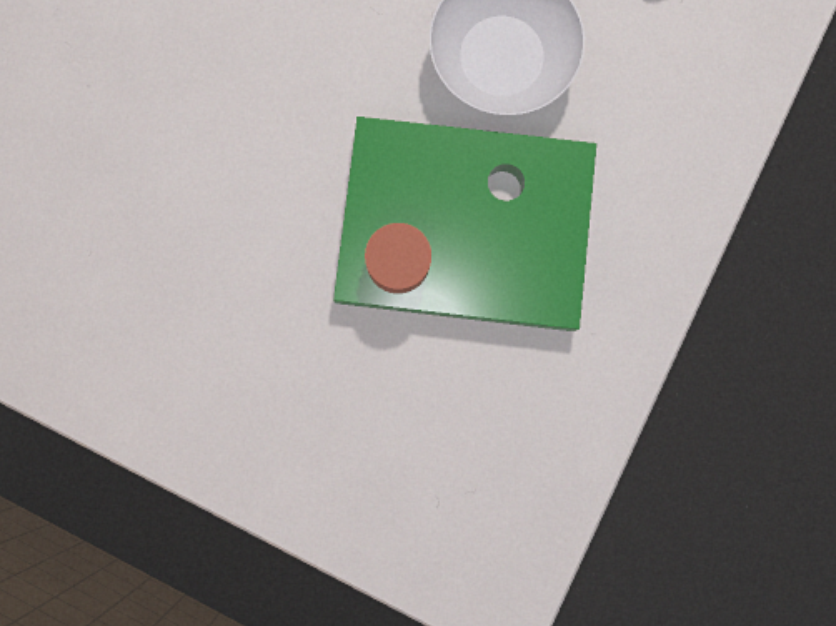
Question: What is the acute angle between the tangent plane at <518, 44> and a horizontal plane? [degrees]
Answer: 0 deg

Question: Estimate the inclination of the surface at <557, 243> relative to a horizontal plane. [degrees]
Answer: 0 deg

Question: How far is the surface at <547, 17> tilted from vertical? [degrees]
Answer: 41 deg

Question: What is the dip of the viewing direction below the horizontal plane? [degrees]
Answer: 85 deg

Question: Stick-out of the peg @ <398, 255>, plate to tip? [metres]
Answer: 0.028 m

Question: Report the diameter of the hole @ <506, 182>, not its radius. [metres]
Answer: 0.024 m

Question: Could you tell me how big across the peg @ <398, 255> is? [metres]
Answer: 0.040 m

